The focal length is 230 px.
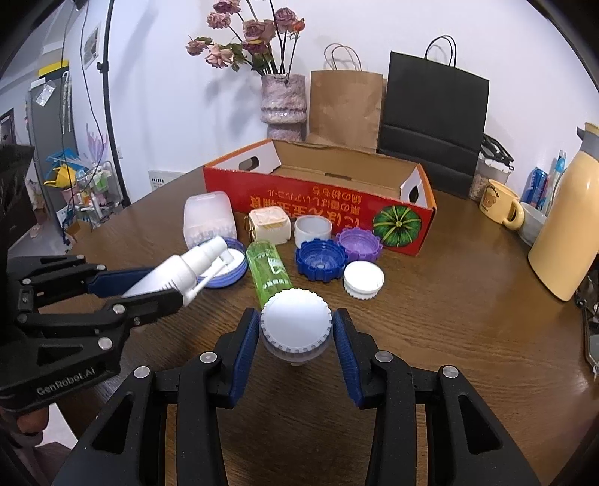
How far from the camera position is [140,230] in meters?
0.302

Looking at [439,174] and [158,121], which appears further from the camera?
[158,121]

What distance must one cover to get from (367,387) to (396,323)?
0.468 feet

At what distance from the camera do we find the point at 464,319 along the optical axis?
0.188 meters

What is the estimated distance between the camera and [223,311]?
0.198 m

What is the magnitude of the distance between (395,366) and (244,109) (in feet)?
2.748

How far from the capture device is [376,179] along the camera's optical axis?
436 millimetres

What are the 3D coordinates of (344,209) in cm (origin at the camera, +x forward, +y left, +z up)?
(26.5, -5.7, 5.3)

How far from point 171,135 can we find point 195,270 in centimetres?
103.2

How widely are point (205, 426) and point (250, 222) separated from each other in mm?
240

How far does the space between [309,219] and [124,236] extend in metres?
0.290

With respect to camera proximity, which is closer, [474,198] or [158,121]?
[474,198]

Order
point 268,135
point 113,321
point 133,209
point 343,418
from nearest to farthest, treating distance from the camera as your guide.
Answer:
point 113,321 → point 343,418 → point 133,209 → point 268,135

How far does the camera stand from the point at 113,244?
0.274 metres

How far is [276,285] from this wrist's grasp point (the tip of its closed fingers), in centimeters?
6.0

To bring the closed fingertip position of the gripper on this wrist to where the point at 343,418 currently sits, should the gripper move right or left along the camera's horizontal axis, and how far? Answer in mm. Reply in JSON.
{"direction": "right", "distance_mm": 32}

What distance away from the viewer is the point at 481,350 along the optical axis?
15.6 centimetres

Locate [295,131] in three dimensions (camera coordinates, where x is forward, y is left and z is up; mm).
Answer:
(581, 3, 343)

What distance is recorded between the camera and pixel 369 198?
0.799 feet

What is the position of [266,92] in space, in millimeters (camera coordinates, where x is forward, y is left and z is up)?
(500, 79, 430)

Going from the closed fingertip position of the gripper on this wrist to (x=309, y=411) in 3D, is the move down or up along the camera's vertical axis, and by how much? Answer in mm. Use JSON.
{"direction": "down", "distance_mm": 73}

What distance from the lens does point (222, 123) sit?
0.733 meters

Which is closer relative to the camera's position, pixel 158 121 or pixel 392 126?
pixel 392 126

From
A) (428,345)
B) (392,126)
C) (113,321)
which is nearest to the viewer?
(113,321)

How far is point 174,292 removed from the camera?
0.425 ft

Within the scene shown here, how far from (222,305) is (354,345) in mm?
151

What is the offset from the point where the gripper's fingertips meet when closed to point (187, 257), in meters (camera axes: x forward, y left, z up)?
(0.023, 0.079, 0.033)
